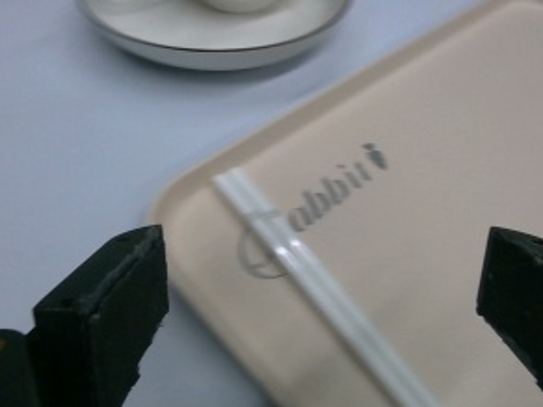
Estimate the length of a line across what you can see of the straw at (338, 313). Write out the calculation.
Physical size: about 1.4 cm
Edges: (327, 323), (352, 303)
Size in the image = sqrt((352 - 327)^2 + (323 - 303)^2) = 32 px
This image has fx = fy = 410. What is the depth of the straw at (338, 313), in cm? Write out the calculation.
Depth = focal length * physical size / size in the image = 410 * 1.4 / 32 = 17.9 cm
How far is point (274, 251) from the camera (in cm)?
18.7
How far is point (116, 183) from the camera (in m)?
0.208
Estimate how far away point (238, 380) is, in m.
0.156
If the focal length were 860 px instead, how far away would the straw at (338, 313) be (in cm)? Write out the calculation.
Depth = focal length * physical size / size in the image = 860 * 1.4 / 32 = 37.6 cm
